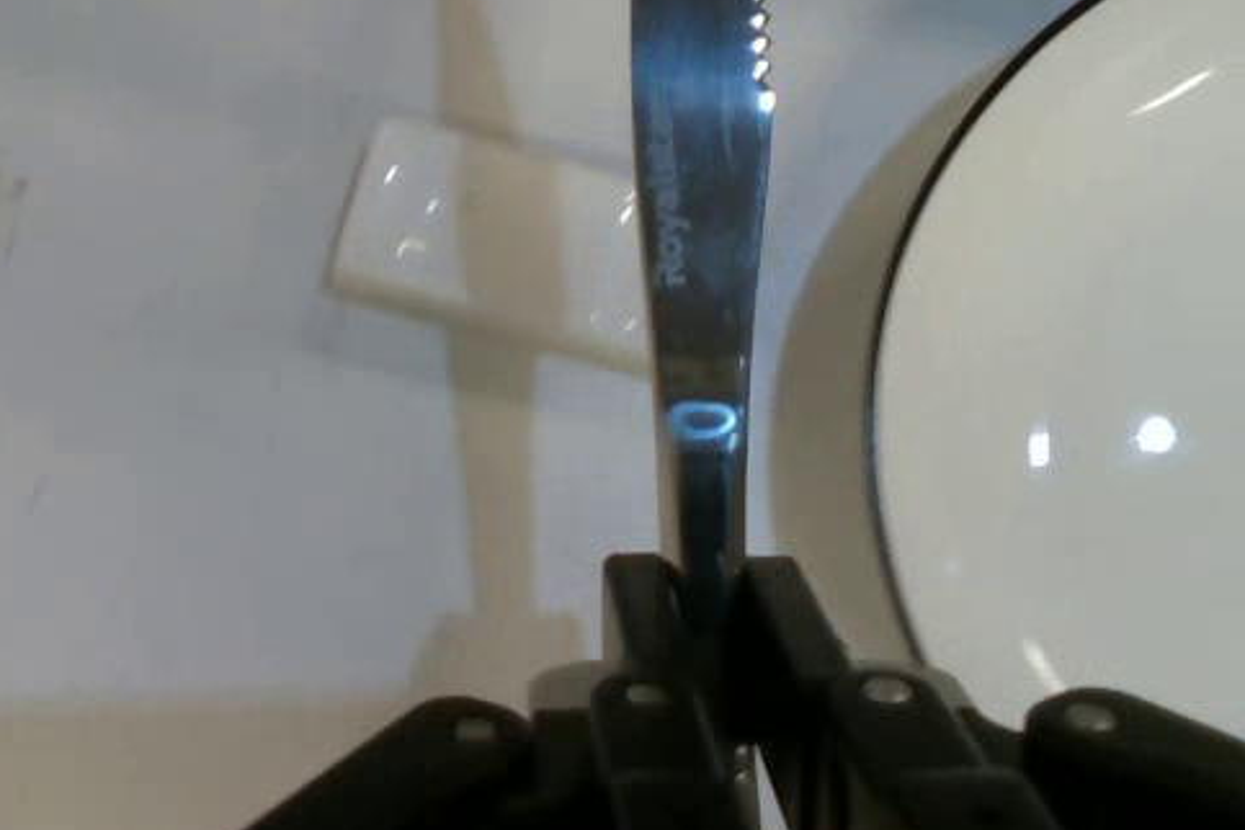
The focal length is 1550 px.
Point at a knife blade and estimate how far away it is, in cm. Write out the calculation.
Position in the image: (702, 101)
Edge pixels: (639, 205), (762, 202)
Apparent size = sqrt((762 - 639)^2 + (205 - 202)^2) = 123 px
Actual size: about 1.3 cm
Distance from the camera = focal length * actual size / apparent size = 1550 * 1.3 / 123 = 16.4 cm
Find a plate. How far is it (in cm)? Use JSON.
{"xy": [1063, 331], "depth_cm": 27.2}
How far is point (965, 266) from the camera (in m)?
0.264
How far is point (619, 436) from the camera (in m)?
0.285
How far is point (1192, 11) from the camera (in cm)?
26.0
